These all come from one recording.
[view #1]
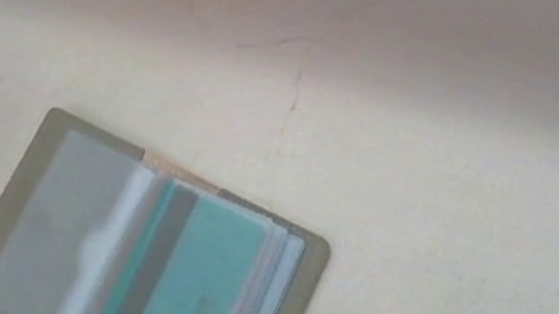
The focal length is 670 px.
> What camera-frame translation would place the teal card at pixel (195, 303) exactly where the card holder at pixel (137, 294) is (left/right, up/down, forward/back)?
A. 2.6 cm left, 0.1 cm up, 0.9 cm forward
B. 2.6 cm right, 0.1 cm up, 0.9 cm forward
A.
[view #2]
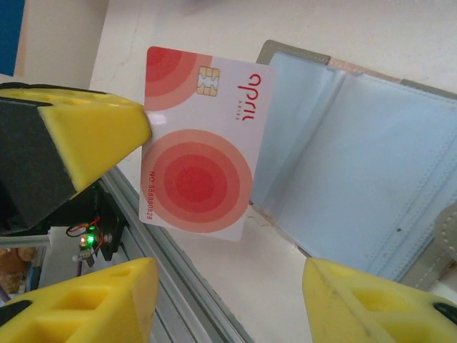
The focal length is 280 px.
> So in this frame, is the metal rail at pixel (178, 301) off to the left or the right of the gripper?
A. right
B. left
B.
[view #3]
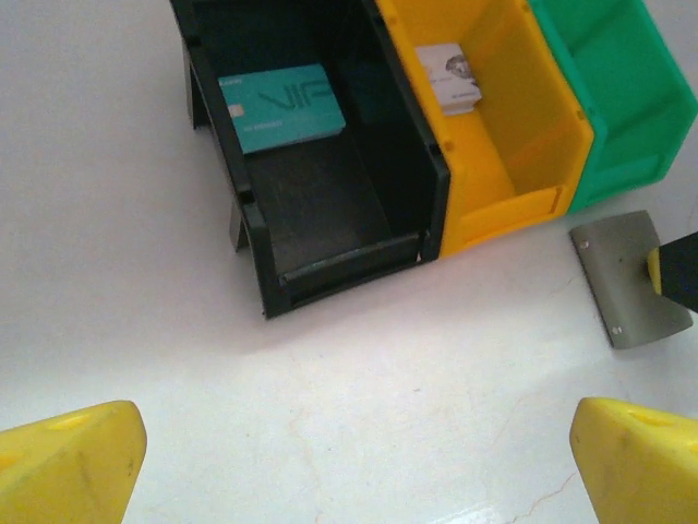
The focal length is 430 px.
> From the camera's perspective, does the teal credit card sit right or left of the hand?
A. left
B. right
A.
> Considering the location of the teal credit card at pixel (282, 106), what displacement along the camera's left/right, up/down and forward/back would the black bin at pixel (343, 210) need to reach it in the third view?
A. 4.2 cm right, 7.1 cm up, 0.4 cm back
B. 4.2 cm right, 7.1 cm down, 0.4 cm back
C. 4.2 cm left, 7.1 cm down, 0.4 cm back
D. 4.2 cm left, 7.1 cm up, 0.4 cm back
D.
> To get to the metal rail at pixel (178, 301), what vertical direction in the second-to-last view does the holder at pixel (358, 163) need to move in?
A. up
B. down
B.
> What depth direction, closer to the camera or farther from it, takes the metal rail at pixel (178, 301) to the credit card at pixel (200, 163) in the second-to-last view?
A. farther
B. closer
B.
